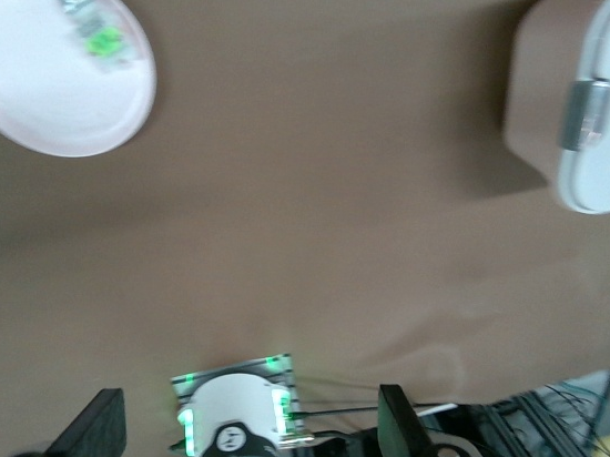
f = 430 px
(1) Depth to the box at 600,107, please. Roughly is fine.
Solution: 40 centimetres
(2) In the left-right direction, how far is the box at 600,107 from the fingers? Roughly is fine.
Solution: 31 centimetres right
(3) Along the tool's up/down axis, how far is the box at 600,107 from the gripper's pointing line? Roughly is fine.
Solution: 16 centimetres up
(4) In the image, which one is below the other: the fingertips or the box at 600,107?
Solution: the fingertips
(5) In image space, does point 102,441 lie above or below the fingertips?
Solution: below
